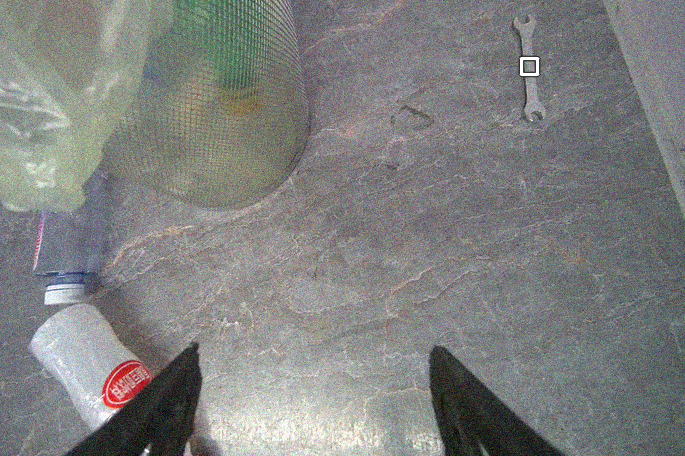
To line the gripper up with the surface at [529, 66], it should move 254mm to the right and 90mm up.
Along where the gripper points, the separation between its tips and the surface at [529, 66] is 282mm.
